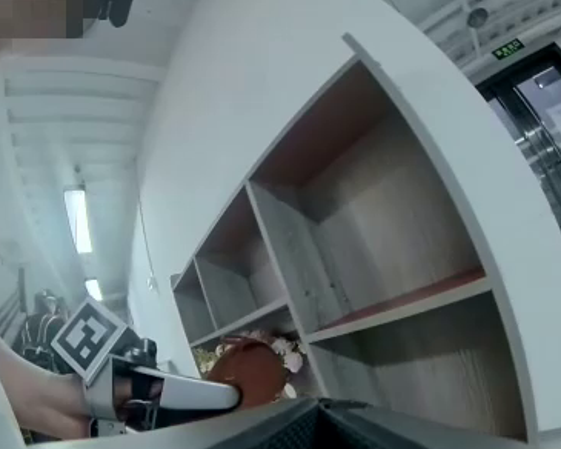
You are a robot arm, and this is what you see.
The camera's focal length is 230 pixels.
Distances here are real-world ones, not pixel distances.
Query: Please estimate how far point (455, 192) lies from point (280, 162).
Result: ~27.6 centimetres
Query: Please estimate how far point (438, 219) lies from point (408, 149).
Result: ~11.7 centimetres
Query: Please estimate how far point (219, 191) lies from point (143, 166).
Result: ~146.4 centimetres
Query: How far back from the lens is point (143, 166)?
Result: ~186.1 centimetres
